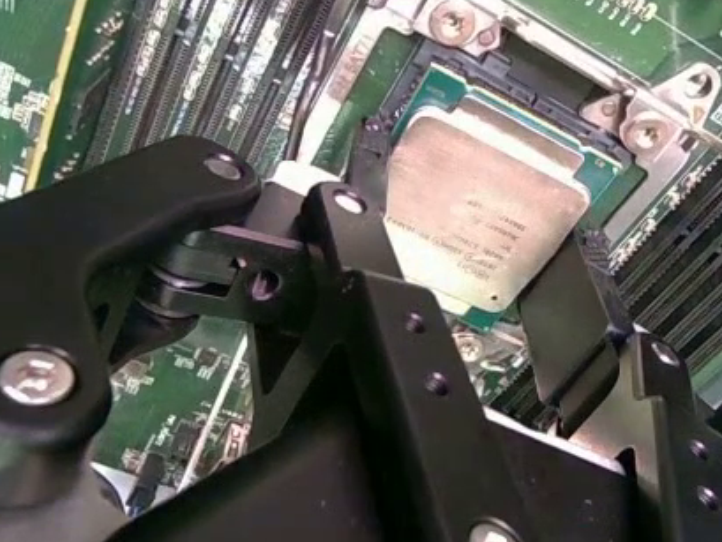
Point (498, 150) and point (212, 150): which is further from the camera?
point (498, 150)
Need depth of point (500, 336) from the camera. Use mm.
178 millimetres
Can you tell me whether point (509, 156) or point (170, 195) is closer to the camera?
point (170, 195)
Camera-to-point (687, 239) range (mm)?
157 millimetres
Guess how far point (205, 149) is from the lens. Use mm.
110 millimetres
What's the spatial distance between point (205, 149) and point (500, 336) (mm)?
97 millimetres
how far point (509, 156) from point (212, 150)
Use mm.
61 millimetres
